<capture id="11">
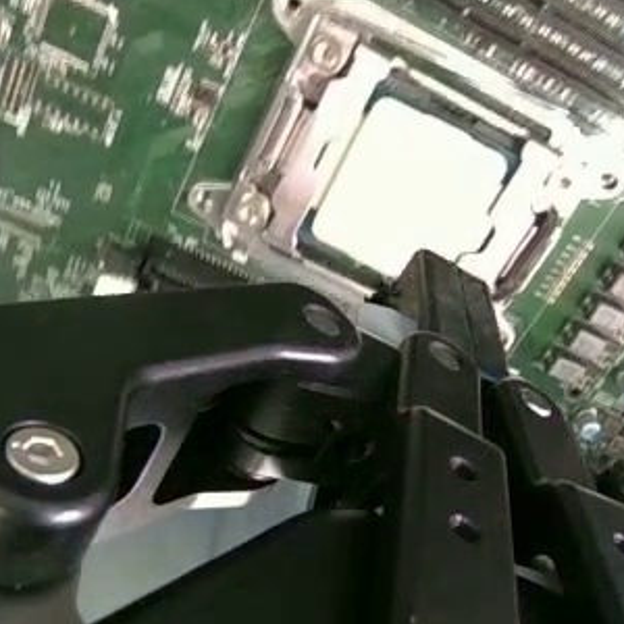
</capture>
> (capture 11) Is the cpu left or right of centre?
Right
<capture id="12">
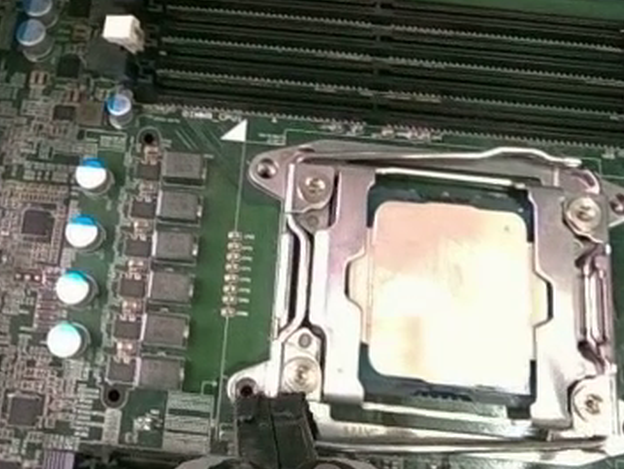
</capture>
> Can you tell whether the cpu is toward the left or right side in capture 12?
Right
